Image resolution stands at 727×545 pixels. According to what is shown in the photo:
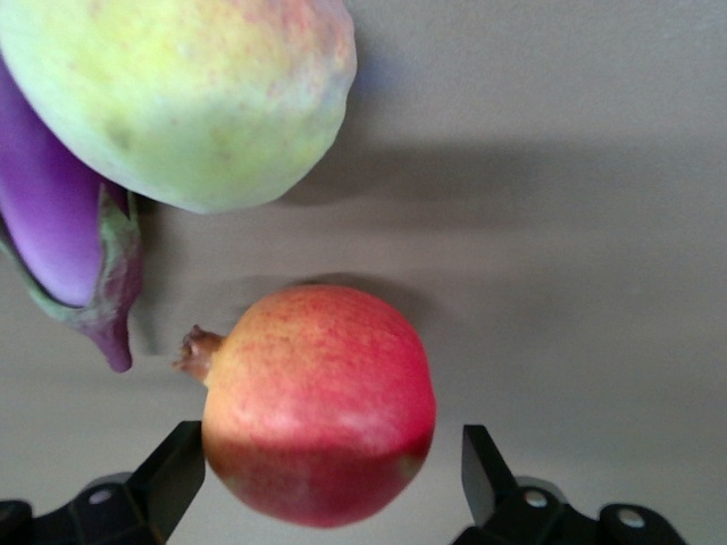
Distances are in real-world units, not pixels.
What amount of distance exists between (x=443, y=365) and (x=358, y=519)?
0.257ft

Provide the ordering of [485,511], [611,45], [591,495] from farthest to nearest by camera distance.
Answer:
[591,495]
[611,45]
[485,511]

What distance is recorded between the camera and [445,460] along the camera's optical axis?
206mm

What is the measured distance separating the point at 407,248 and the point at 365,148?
0.04 metres

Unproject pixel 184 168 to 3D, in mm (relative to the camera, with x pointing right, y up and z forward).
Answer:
(-40, 23, 95)

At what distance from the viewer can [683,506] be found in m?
0.22

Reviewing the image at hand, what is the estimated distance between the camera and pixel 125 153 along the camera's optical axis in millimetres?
92

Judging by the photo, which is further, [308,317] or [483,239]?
[483,239]

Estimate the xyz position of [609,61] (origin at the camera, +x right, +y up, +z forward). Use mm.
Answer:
(79, 69, 142)

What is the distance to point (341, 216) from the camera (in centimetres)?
16.2

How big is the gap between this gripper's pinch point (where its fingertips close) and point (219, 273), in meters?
0.08

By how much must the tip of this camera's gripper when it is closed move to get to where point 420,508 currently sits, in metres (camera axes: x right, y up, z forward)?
(0.038, -0.057, 0.054)

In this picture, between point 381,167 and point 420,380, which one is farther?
point 381,167

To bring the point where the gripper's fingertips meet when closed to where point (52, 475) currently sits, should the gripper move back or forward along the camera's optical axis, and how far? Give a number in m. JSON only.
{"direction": "forward", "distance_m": 0.047}

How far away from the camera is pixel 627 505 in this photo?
9.9 cm

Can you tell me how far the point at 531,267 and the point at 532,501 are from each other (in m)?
0.09

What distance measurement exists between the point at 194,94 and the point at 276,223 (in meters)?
0.08

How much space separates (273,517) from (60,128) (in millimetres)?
110

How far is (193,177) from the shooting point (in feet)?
0.32

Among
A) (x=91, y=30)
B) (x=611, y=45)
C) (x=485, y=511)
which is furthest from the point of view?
(x=611, y=45)

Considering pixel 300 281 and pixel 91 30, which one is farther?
pixel 300 281

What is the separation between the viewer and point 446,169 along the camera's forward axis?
155 mm

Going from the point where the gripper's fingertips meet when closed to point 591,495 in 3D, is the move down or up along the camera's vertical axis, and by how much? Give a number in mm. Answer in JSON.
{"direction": "down", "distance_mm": 49}

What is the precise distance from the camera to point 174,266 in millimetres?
169

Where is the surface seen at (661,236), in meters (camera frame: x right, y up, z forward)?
(0.111, 0.014, 0.164)

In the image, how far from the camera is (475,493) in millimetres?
129

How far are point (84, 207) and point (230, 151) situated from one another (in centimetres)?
6.6
